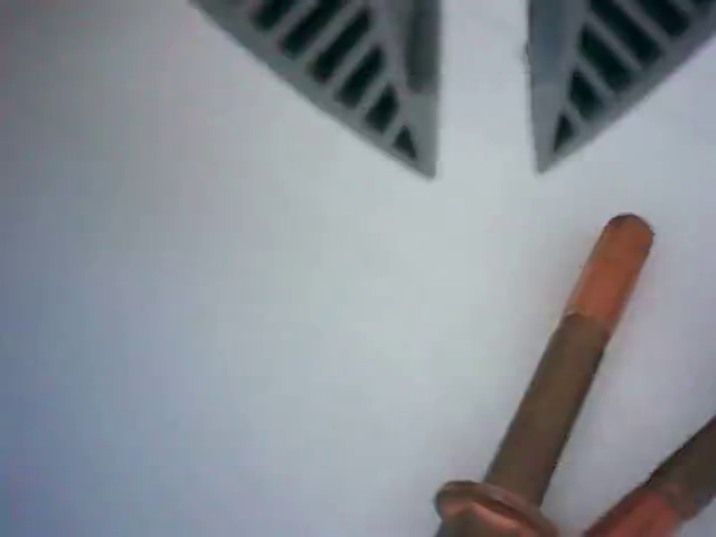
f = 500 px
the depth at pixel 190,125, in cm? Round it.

21 centimeters

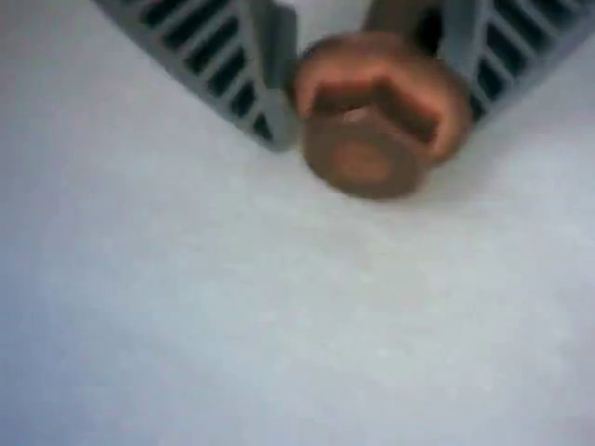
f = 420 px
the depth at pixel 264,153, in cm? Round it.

13 centimeters

